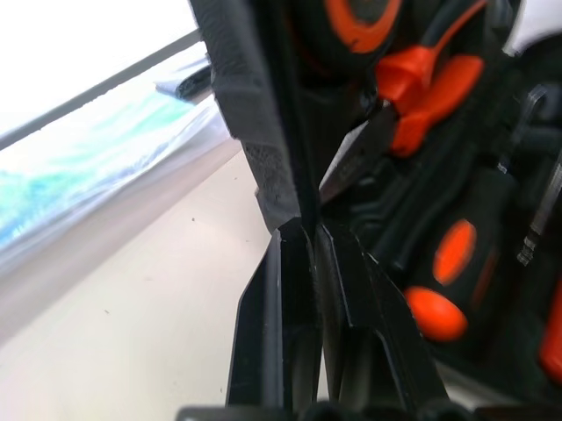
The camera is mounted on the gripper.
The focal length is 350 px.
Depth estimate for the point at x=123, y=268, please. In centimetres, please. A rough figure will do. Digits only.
23
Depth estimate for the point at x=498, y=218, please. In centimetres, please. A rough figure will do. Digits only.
14
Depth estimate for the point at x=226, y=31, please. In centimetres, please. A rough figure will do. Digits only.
8
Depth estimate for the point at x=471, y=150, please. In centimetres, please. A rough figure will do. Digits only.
16
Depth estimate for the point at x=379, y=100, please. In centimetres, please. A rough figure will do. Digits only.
15
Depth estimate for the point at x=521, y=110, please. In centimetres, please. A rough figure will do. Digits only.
18
